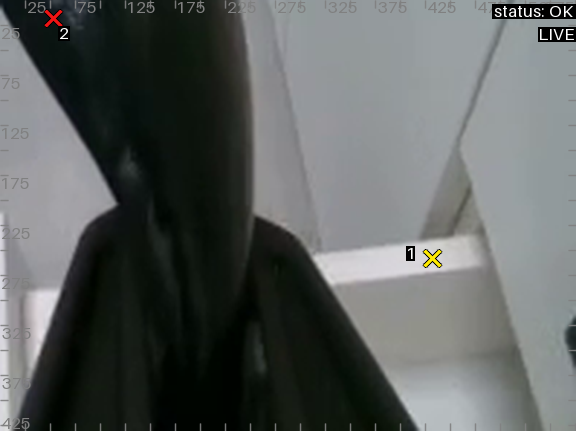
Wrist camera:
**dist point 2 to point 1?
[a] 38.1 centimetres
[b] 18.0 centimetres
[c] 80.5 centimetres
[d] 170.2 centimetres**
[a]

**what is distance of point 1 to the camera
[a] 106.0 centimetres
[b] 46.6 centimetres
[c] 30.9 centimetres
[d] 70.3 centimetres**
[b]

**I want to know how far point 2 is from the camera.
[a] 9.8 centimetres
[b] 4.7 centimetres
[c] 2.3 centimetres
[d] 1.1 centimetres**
[a]

